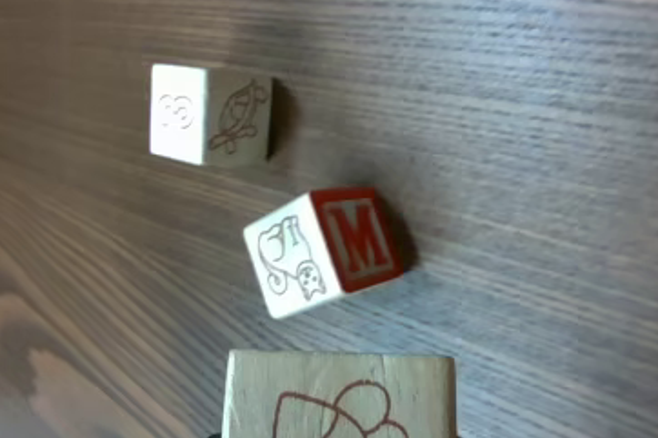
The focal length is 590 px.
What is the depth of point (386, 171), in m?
0.178
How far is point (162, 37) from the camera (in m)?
0.238
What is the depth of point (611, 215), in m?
0.139
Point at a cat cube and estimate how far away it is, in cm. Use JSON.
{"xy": [209, 102], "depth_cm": 18.3}
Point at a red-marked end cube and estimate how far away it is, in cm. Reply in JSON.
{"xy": [351, 219], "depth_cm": 16.7}
